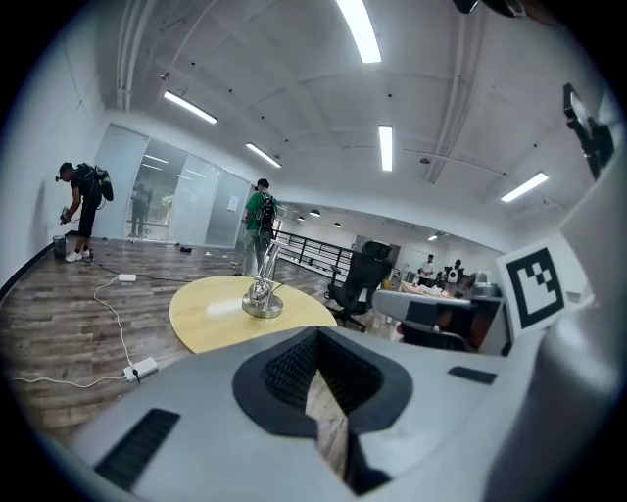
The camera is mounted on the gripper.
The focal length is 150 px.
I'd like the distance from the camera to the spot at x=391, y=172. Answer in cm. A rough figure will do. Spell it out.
three hundred sixty-four centimetres
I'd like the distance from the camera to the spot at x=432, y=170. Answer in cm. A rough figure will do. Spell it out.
two hundred seventy-seven centimetres
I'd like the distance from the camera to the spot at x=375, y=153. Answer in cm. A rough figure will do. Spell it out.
three hundred twenty-nine centimetres
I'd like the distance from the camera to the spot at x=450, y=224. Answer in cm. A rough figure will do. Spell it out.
three hundred four centimetres
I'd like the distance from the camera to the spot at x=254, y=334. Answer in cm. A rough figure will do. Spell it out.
thirty-seven centimetres
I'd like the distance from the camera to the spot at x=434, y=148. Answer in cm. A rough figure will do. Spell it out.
two hundred twenty-three centimetres
